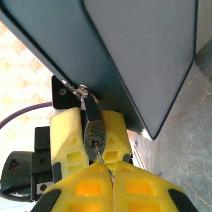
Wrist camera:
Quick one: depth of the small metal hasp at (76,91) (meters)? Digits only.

0.140

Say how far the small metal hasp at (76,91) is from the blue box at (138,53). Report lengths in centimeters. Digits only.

6.2

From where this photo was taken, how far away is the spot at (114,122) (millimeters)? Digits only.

119

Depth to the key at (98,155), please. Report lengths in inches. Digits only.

4.2

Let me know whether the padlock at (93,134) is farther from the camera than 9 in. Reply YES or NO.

NO.

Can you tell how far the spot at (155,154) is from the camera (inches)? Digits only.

15.8

